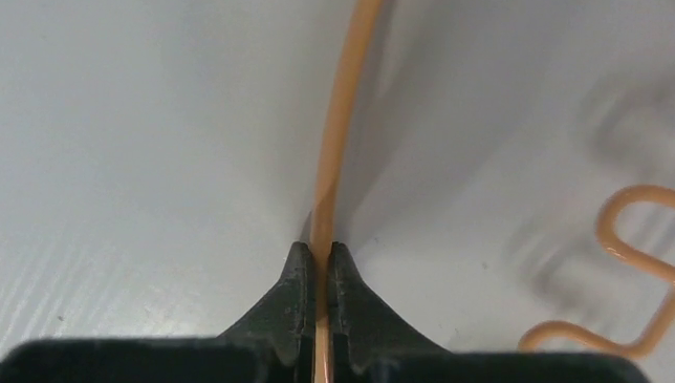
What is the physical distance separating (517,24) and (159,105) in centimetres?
11.1

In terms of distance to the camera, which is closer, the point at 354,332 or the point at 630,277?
the point at 354,332

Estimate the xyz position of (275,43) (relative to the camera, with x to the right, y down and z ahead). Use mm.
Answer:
(-19, -44, 136)

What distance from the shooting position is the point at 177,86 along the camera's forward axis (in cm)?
13.9

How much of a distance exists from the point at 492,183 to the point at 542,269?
1.42 inches

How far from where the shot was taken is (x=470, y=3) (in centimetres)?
13.2

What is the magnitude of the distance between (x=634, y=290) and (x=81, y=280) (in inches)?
7.65

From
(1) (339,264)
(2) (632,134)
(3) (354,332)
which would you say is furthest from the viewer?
(2) (632,134)

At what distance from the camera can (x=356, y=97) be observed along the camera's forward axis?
0.456ft

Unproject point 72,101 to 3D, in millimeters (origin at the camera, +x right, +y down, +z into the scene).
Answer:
(-84, -29, 141)

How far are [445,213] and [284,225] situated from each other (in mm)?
54

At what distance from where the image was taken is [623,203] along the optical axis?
0.147 metres

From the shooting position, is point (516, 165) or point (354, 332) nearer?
point (354, 332)

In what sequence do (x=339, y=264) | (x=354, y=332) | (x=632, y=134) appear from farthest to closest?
(x=632, y=134) → (x=339, y=264) → (x=354, y=332)

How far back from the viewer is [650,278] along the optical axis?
0.155 metres

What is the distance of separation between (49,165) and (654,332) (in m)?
0.217

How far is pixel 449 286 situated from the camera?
15.6 centimetres

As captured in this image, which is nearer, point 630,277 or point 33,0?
point 33,0

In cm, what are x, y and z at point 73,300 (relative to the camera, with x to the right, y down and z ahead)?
(-9.6, 4.0, 16.1)

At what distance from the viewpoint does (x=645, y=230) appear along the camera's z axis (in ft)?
0.491

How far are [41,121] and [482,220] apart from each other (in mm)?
147

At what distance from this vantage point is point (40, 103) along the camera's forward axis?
0.464 ft

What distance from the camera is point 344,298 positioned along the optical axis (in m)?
0.097
